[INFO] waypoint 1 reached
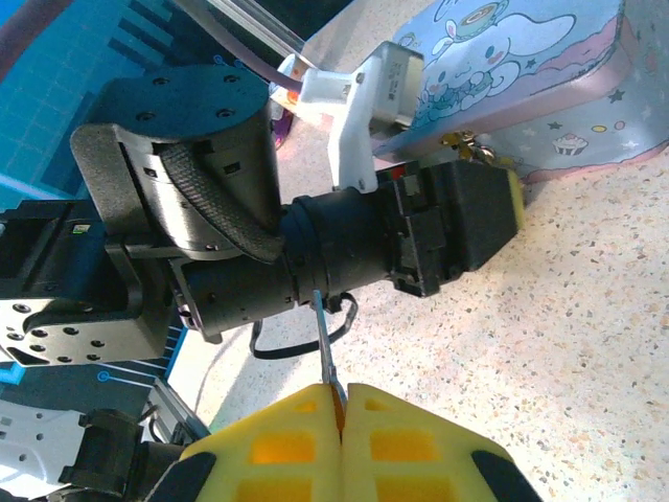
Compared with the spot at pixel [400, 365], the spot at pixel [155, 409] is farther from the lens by 38 centimetres.
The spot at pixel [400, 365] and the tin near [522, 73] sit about 20 centimetres from each other.
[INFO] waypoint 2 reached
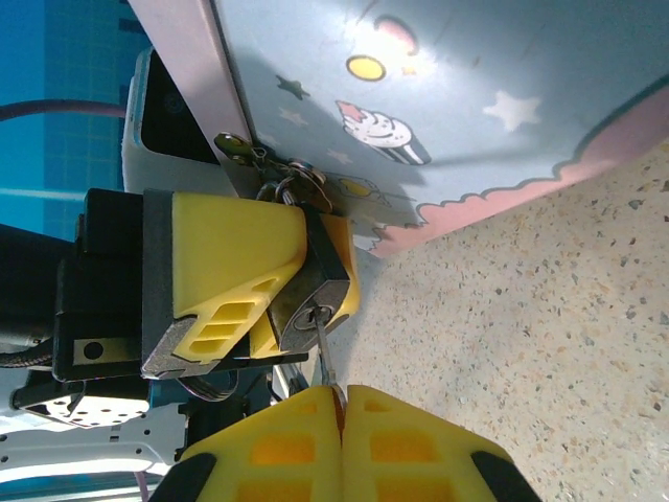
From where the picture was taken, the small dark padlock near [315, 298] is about 11 centimetres away.
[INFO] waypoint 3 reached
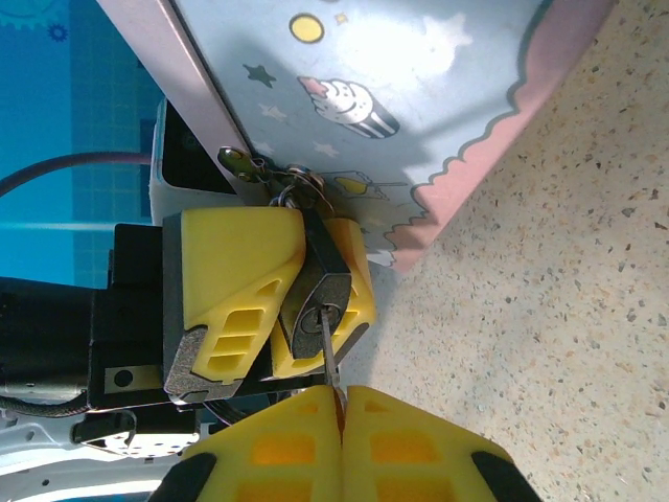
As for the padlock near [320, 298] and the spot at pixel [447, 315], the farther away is the spot at pixel [447, 315].
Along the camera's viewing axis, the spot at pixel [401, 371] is 32 centimetres out.
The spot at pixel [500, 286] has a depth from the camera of 20 centimetres.
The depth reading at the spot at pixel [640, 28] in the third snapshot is 13 centimetres.
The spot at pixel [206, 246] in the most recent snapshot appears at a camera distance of 11 centimetres.
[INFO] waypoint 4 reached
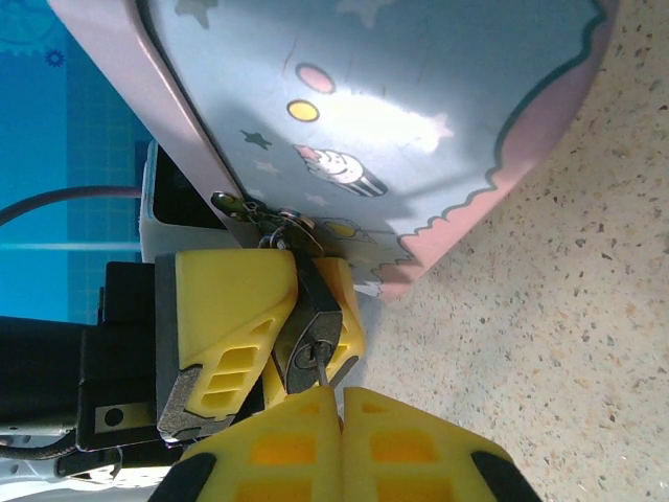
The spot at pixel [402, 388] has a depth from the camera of 30 centimetres.
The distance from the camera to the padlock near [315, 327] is 11 centimetres.
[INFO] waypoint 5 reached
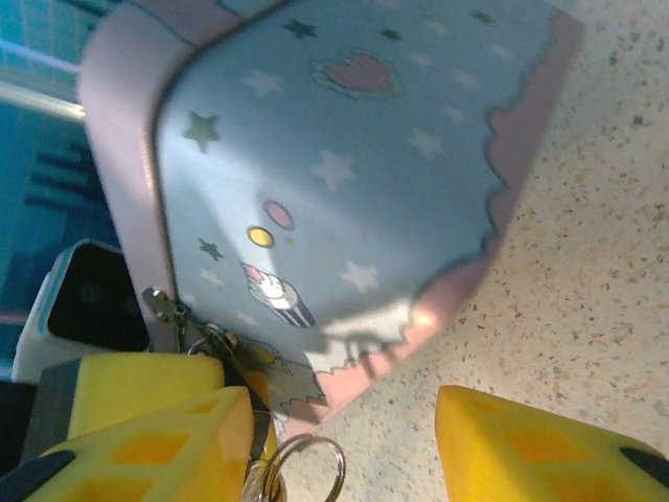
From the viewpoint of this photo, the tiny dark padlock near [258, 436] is 10 centimetres away.
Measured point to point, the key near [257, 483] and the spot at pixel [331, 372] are 4 centimetres apart.
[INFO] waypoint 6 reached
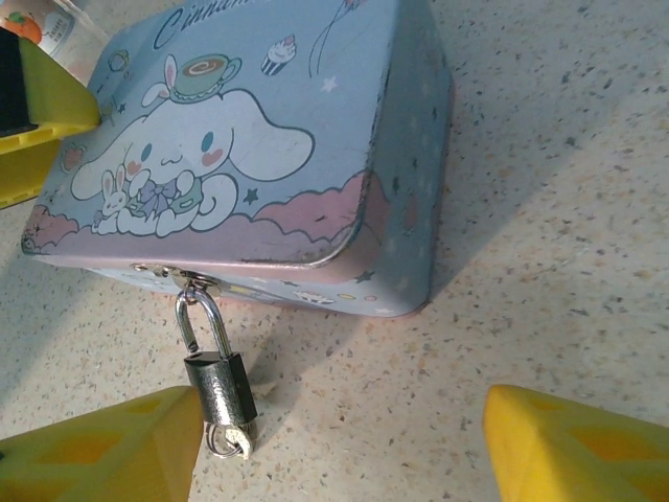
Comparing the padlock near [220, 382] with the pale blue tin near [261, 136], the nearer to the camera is the pale blue tin.
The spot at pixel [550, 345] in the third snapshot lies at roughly 17 centimetres from the camera.
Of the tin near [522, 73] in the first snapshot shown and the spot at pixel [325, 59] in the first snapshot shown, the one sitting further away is the spot at pixel [325, 59] in the first snapshot shown.
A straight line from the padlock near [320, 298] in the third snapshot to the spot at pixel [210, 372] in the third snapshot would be 4 centimetres long.
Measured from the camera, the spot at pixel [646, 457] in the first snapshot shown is 17 centimetres away.
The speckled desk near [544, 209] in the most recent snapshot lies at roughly 16 centimetres from the camera.
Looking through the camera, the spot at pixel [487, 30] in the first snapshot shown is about 23 centimetres away.
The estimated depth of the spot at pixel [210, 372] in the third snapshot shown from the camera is 12 centimetres.
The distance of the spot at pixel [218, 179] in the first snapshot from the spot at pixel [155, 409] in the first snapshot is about 65 centimetres.
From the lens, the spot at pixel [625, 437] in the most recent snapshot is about 7 centimetres away.
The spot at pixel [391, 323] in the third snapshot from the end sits 32 centimetres from the camera.
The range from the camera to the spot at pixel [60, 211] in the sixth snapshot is 18 centimetres.
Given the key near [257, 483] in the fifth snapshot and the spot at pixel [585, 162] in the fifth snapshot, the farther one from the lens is the spot at pixel [585, 162] in the fifth snapshot.
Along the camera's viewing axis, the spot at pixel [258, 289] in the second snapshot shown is 11 centimetres out.
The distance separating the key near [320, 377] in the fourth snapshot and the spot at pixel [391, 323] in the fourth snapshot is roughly 20 centimetres.
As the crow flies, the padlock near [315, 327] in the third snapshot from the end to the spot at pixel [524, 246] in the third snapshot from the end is 11 centimetres.
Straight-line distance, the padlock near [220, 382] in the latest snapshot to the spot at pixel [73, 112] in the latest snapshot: 13 centimetres.
